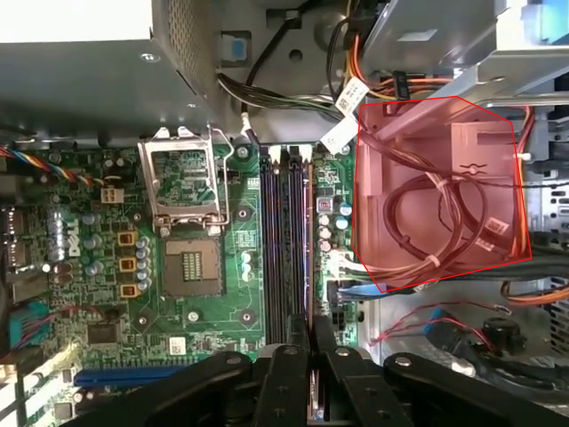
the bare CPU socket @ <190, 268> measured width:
4.0 cm
